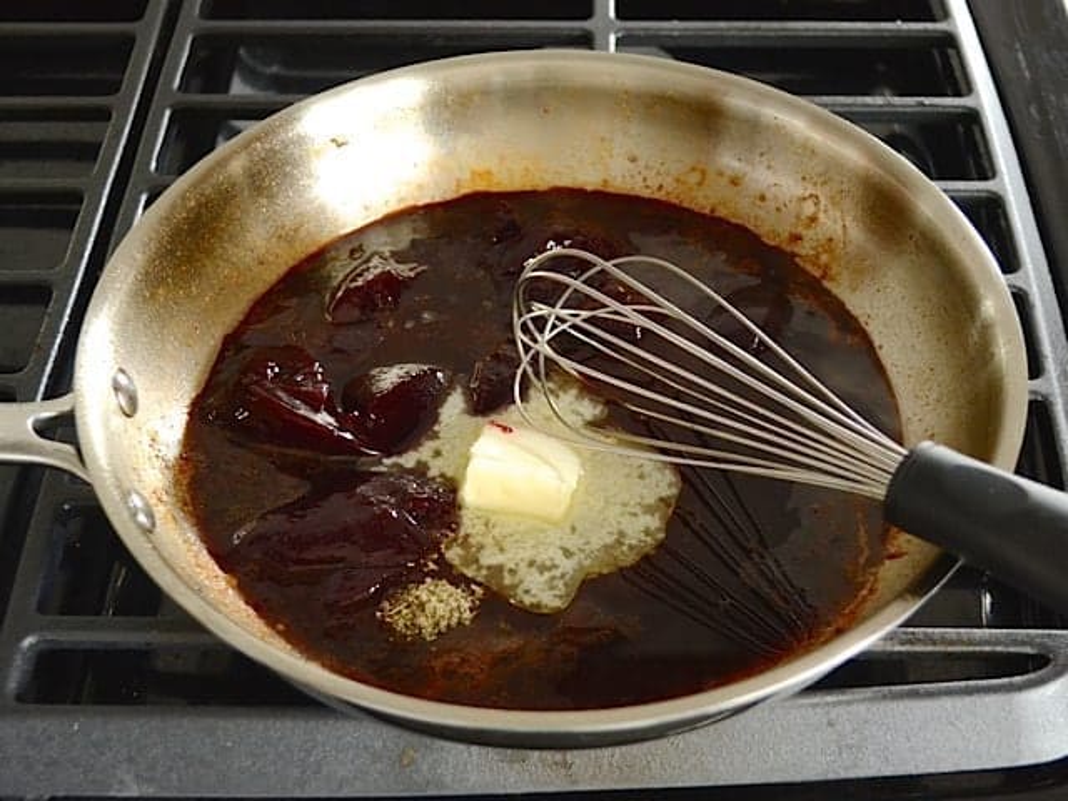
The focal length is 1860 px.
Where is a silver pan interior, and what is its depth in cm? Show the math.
Location: (509, 152)
Endpoints: (89, 319), (990, 266)
Apparent size = √((990 - 89)² + (319 - 266)²) = 903 px
Physical size ≈ 29.4 cm
Distance from the camera = focal length × physical size / apparent size = 1860 × 29.4 / 903 = 60.6 cm
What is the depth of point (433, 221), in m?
0.634
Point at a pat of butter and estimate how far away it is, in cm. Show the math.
Location: (521, 473)
Endpoints: (468, 464), (578, 483)
Apparent size = √((578 - 468)² + (483 - 464)²) = 112 px
Physical size ≈ 3.2 cm
Distance from the camera = focal length × physical size / apparent size = 1860 × 3.2 / 112 = 53.1 cm
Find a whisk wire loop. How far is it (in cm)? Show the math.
Location: (690, 379)
Endpoints: (516, 292), (890, 476)
Apparent size = √((890 - 516)² + (476 - 292)²) = 417 px
Physical size ≈ 12.6 cm
Distance from the camera = focal length × physical size / apparent size = 1860 × 12.6 / 417 = 56.2 cm
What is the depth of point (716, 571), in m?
0.526
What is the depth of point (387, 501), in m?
0.535
